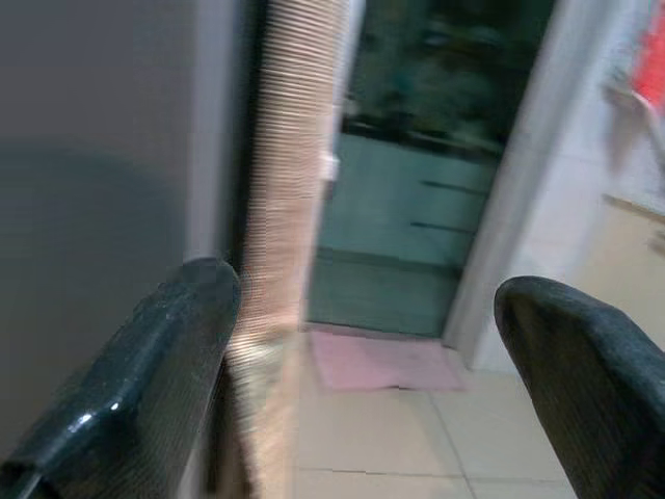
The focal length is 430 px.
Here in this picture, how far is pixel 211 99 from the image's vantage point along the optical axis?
15.6 cm

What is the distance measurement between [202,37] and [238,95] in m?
0.022

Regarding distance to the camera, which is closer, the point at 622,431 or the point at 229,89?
the point at 622,431

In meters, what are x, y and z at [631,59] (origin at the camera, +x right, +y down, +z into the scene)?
(0.738, -0.478, 1.051)

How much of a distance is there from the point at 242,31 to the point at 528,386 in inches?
5.57

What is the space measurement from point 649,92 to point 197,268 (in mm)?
1307

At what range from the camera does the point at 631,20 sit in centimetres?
103.5

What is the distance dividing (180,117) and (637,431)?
15.8cm

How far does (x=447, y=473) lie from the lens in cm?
103.6

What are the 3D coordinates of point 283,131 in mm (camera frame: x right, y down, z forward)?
(-19, -46, 161)

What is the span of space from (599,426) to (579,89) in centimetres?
128.0

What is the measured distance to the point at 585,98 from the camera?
111.4 cm

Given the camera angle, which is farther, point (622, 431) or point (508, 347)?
point (508, 347)

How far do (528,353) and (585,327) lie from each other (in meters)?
0.019

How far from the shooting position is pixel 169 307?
71mm

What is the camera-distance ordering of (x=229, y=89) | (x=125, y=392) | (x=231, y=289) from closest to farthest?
(x=125, y=392) < (x=231, y=289) < (x=229, y=89)

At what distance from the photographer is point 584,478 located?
2.68 inches

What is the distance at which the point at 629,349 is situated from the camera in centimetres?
6.3

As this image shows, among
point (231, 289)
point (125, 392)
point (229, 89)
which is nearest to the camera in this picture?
point (125, 392)

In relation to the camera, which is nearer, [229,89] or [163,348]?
[163,348]

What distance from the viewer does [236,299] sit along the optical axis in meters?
0.097

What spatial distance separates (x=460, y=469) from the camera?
1052mm

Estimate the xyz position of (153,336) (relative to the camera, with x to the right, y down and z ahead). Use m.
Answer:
(-0.027, 0.013, 0.064)
